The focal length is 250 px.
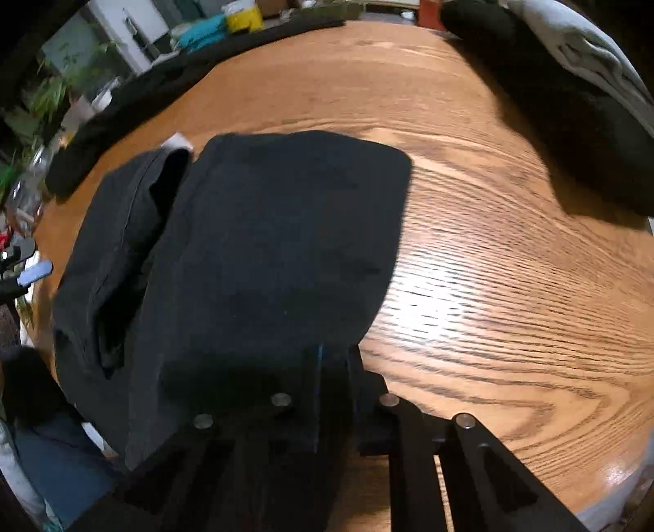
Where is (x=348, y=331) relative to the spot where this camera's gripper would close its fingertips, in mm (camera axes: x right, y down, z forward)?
(10, -11, 6)

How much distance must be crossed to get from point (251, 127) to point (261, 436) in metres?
0.233

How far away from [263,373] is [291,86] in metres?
0.270

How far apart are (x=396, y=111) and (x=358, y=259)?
5.82 inches

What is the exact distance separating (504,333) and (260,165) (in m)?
0.204

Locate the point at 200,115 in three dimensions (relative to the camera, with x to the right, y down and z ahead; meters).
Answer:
(-0.146, -0.194, 0.213)

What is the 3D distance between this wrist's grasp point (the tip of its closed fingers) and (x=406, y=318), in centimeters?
4.6

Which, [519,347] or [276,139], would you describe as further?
[276,139]

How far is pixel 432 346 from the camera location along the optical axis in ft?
0.418

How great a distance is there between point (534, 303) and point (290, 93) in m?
0.281

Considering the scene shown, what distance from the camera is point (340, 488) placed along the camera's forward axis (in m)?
0.110

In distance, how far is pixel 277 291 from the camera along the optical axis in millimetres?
143

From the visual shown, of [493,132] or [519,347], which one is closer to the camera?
[519,347]

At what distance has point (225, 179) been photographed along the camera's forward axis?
0.558 ft

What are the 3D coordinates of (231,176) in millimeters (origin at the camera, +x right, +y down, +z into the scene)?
(-75, -83, 171)

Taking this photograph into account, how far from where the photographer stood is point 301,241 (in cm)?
14.8

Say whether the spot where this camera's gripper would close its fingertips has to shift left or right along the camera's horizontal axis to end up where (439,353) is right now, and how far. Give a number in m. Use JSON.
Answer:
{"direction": "right", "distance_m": 0.061}

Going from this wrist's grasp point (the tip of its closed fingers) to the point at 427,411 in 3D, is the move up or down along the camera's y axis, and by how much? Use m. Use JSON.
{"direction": "down", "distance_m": 0.034}

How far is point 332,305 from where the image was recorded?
13.9 cm

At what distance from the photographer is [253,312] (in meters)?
0.142

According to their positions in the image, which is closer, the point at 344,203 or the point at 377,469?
the point at 377,469

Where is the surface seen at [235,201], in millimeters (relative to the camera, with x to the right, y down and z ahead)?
(-66, -59, 163)

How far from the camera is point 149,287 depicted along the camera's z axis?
0.491ft

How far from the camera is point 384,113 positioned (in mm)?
177

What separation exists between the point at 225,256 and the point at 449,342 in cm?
14.7
